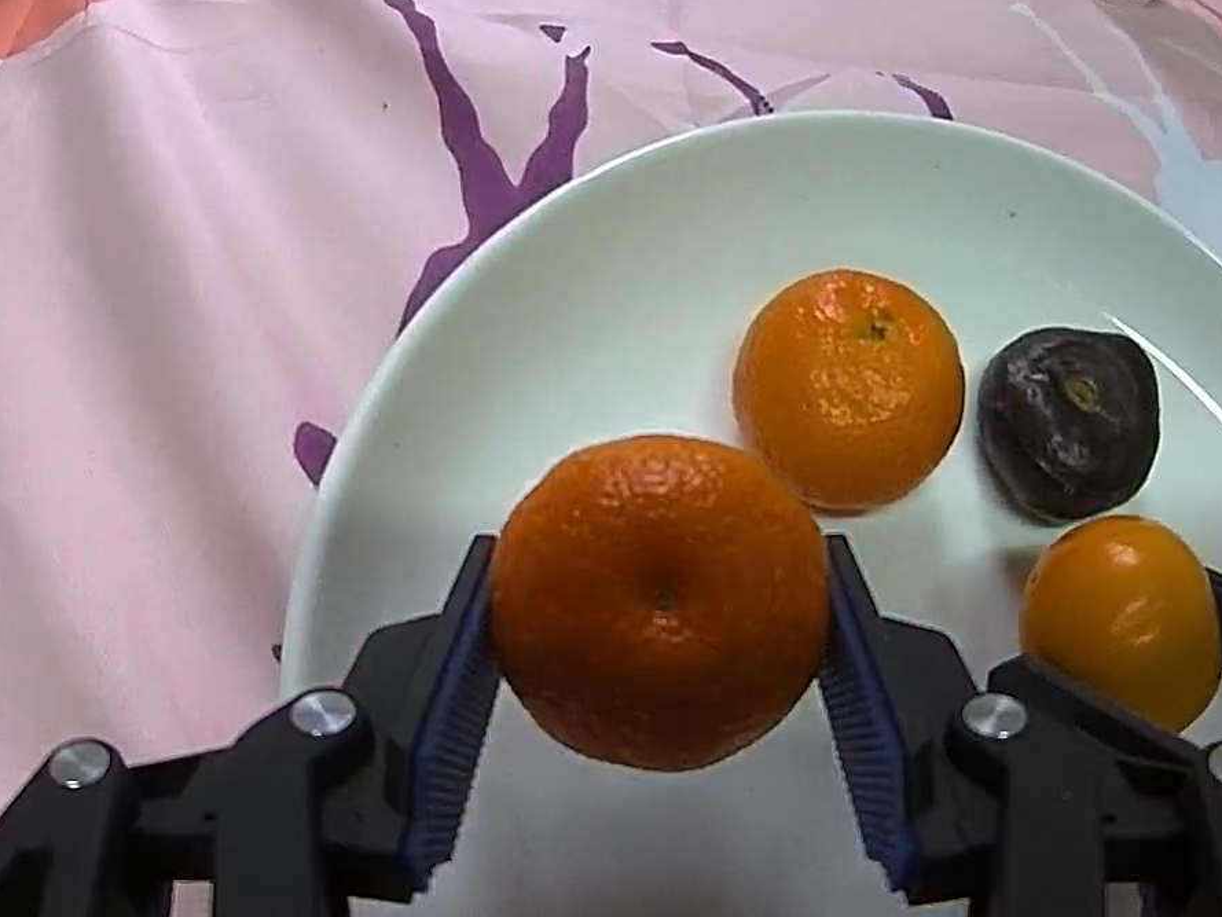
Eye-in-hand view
Q: is a 6 cm opening between the fingers wide enough for the bumpy orange mandarin?
A: Yes.
Q: Is the bumpy orange mandarin a place that the white plate located at (520, 279) reaches by moving closer to the camera or farther from the camera?
A: Closer.
Q: Is the dark purple fruit located at (1070, 420) to the right of the bumpy orange mandarin or to the left of it, in the image?
A: Right.
Q: Is the bumpy orange mandarin positioned nearer to the camera than the dark purple fruit located at (1070, 420), or farther away from it? Answer with closer or farther.
A: Closer.
Q: The bumpy orange mandarin stays put; to reach it, must the pink patterned cloth located at (107, 321) move farther from the camera or closer to it?
A: Closer.
